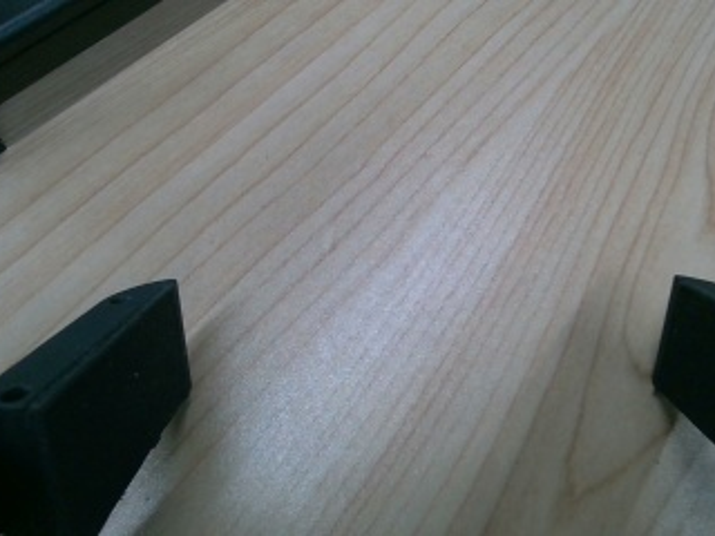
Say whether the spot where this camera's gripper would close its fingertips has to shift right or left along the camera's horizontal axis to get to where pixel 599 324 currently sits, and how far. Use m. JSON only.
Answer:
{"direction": "right", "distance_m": 0.036}

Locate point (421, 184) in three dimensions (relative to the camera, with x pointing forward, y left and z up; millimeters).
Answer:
(114, -15, 20)

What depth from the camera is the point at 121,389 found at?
2.64 inches

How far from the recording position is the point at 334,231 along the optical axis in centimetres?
10.9

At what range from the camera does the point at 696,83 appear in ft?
0.406

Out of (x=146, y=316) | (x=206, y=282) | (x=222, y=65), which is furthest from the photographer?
(x=222, y=65)

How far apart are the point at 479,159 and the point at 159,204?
7.7 centimetres

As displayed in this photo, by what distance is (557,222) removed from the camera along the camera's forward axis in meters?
0.107

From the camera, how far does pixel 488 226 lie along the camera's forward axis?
108 mm

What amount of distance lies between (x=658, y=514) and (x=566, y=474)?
1.6cm

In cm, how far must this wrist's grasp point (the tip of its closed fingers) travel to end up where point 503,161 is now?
3.9

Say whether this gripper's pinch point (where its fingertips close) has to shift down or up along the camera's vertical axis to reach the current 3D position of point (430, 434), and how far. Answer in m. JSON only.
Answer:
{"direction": "down", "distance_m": 0.024}

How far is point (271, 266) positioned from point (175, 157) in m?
0.041

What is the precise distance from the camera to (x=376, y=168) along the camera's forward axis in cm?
11.6

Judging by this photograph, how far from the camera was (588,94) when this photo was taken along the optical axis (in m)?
0.124

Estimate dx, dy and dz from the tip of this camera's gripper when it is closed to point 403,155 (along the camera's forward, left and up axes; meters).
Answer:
(0.006, 0.002, 0.034)

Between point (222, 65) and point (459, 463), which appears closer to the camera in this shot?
point (459, 463)

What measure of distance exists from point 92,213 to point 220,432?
2.43 inches

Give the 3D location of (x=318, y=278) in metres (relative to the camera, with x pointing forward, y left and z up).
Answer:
(0.104, 0.008, -0.002)

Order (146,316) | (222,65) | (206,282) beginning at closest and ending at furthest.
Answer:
(146,316), (206,282), (222,65)

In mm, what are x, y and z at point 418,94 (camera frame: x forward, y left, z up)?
(127, -16, 46)

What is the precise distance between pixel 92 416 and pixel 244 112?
0.291ft

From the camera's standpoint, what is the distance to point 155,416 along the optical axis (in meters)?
0.076

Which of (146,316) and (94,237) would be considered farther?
(94,237)

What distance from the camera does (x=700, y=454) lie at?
0.084 meters

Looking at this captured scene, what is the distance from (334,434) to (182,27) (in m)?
0.126

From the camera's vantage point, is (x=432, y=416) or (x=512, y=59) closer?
(x=432, y=416)
